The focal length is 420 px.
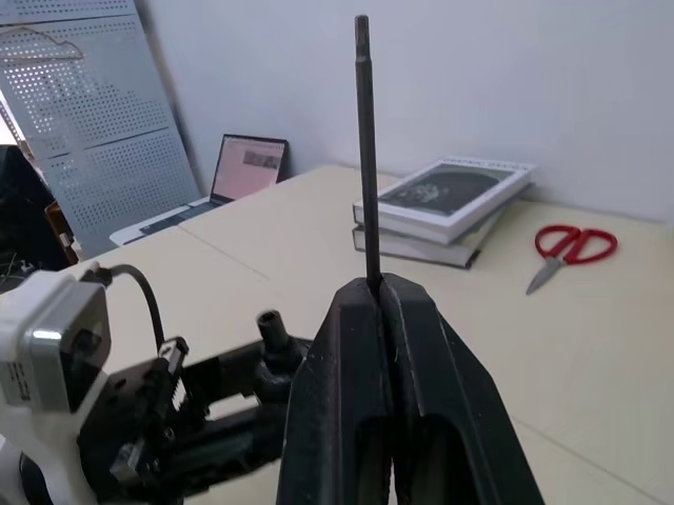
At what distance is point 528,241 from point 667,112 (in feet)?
0.694

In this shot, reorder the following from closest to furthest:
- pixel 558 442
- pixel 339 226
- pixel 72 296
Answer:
pixel 72 296 → pixel 558 442 → pixel 339 226

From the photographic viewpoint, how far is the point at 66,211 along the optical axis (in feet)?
4.305

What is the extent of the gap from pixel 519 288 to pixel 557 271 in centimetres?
5.8

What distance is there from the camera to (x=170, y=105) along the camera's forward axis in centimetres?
143.3

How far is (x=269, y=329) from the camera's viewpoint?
21.1cm

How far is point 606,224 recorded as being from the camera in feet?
1.813

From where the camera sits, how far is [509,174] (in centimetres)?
59.5

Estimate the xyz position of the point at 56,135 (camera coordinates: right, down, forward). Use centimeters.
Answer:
(-84.0, -36.0, 124.8)

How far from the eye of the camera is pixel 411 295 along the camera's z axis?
0.256ft

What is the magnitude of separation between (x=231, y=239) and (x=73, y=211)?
0.918 meters

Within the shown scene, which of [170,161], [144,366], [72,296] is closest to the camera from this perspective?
[72,296]

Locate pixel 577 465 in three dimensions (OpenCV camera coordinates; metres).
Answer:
(0.165, 0.143, 0.276)

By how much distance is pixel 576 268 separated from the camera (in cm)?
47.6

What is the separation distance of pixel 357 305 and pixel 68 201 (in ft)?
4.936

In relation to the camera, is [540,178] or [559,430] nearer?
[559,430]

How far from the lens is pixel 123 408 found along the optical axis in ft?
0.580

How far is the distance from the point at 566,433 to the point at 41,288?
336 millimetres

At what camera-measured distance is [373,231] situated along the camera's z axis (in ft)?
0.310

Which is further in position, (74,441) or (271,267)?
(271,267)

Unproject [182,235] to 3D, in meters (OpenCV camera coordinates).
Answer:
(-0.268, -0.032, 0.745)

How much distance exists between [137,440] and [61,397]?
38mm

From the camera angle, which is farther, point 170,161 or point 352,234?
point 170,161
